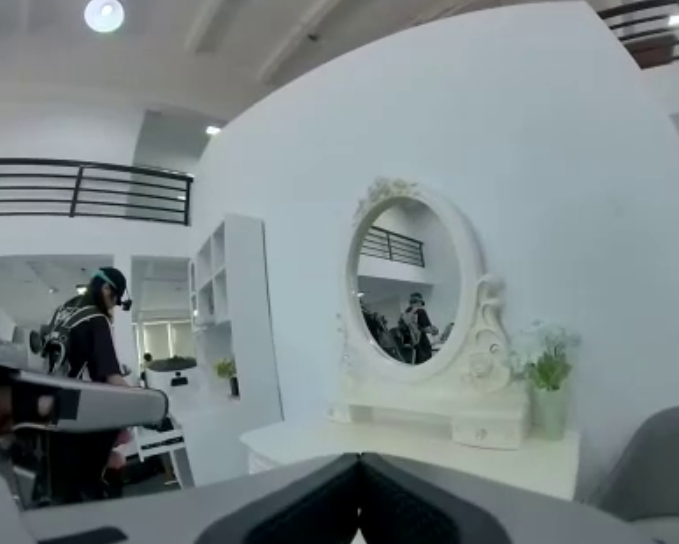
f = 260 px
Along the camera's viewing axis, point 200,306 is six feet out.
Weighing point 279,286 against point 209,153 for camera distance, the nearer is point 279,286.
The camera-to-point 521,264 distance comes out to two feet.
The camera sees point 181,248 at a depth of ten feet.
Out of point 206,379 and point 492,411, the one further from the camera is point 206,379.
